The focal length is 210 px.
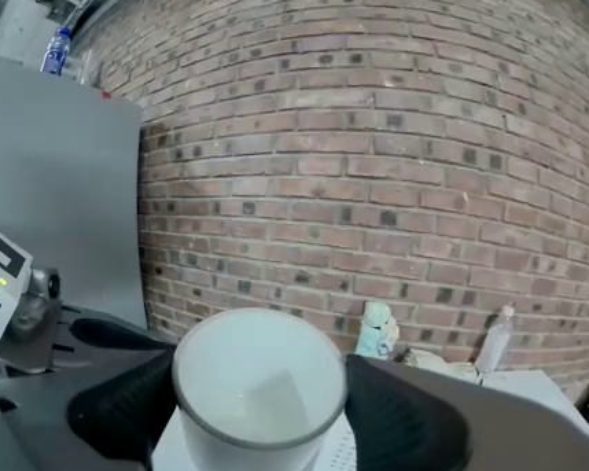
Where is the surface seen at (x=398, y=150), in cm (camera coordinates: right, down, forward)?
(25.4, -20.7, 47.6)

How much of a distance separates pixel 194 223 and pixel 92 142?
39.2 centimetres

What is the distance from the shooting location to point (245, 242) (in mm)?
583

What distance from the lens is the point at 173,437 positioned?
18.3cm

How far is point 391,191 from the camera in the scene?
1.605 feet

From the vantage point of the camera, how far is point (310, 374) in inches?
3.08

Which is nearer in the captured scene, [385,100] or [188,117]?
[385,100]

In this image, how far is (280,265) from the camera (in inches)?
22.37

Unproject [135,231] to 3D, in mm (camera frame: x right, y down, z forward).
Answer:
(-535, -24, 584)

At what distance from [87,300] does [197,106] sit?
0.687 metres

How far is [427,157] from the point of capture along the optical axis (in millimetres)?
462

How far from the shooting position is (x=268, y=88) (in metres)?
0.523

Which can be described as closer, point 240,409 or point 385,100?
point 240,409

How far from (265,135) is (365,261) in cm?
42.3

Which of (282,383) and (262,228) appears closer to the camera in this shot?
(282,383)

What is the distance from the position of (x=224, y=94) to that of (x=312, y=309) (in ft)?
2.258

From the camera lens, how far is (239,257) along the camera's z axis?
1.940ft
